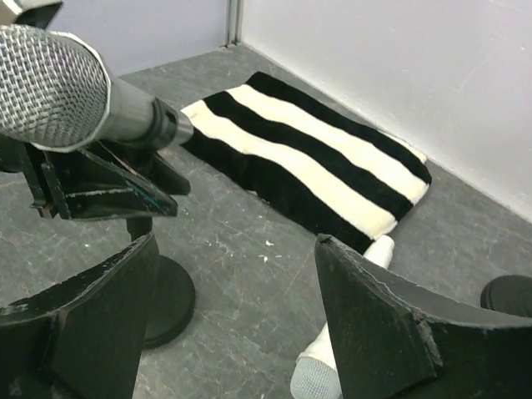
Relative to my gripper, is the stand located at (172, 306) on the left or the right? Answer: Left
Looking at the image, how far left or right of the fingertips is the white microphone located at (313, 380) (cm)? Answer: Right: 6.6 centimeters
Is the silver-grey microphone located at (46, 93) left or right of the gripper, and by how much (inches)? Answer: Left: 2.6 inches
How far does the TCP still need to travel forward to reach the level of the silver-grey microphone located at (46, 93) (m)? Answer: 0.028 meters
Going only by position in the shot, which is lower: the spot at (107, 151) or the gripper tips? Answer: The gripper tips
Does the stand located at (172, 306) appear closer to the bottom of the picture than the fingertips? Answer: Yes
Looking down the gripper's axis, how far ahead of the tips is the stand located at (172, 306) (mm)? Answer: 72 millimeters
